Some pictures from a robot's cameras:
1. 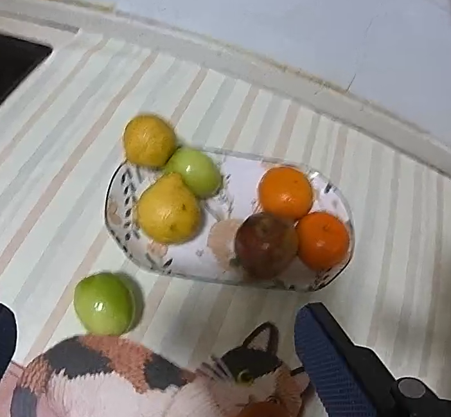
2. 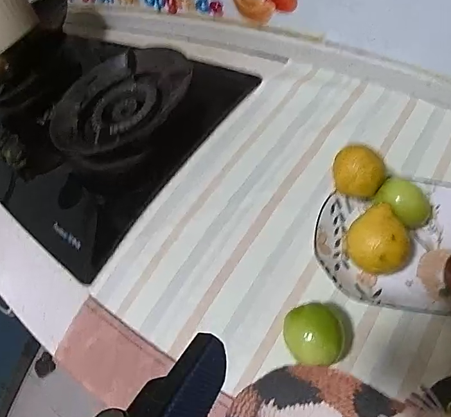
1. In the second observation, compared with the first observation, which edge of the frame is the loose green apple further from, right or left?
Left.
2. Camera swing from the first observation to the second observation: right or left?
Left.
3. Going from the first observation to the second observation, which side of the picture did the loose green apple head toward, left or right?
Right.
